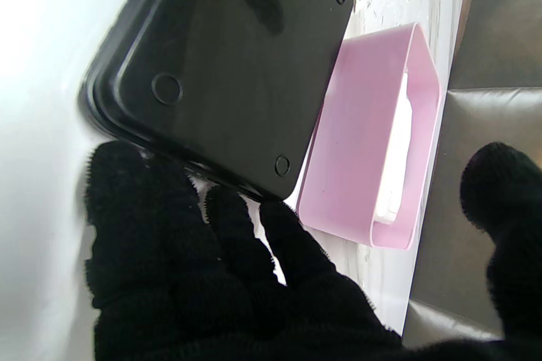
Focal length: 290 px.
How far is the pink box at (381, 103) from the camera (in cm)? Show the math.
Actual span ≈ 15.6 cm
Endpoints: (351, 240), (398, 26)
Span in pixels = √((398 − 351)² + (240 − 26)²) = 219 px
Depth = focal length × actual span ÷ span in pixels = 290 × 15.6 ÷ 219 = 20.7 cm
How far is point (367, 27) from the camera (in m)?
0.29
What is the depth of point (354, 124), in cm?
20.9
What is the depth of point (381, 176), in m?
0.19
